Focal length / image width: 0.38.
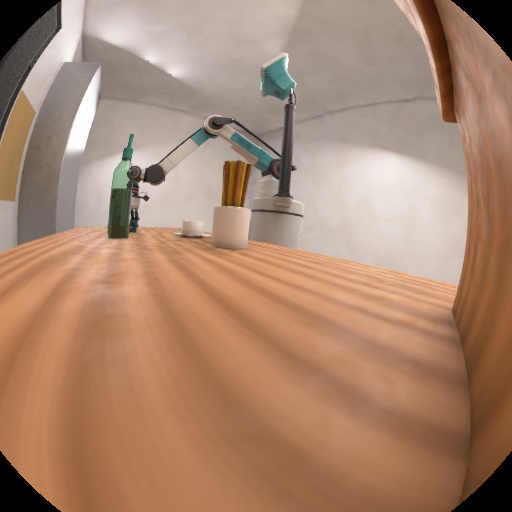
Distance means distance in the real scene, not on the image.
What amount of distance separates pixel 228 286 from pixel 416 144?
2519 mm

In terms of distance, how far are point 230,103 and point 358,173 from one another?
82.31 inches

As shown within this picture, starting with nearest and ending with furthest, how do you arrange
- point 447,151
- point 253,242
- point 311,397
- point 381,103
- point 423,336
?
point 311,397, point 423,336, point 253,242, point 447,151, point 381,103

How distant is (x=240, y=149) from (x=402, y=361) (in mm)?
1011

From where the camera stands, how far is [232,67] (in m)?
1.45

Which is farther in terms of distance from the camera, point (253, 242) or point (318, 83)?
point (318, 83)

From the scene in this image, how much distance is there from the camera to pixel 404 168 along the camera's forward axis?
5.111 feet

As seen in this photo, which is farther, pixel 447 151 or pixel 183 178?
pixel 183 178

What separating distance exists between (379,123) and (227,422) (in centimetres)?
281.8

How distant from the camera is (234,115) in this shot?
262.4 centimetres

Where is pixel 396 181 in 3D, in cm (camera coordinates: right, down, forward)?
(157.3, -83.4, 166.0)

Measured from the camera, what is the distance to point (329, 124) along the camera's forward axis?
2.22 meters

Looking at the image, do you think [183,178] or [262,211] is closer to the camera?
[262,211]

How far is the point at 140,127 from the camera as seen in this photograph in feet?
6.88

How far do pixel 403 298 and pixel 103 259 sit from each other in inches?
17.64

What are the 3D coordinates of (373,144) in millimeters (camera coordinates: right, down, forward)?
(1441, -1367, 1796)

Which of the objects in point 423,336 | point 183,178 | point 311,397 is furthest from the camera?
point 183,178

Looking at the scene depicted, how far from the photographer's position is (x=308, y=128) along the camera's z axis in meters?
2.51

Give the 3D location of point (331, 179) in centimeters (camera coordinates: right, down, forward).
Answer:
(101.0, -102.4, 232.2)

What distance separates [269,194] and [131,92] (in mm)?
2804

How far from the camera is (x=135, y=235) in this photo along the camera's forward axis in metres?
0.66

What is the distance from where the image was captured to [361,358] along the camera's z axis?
9.1cm

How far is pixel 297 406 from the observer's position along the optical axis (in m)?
0.06
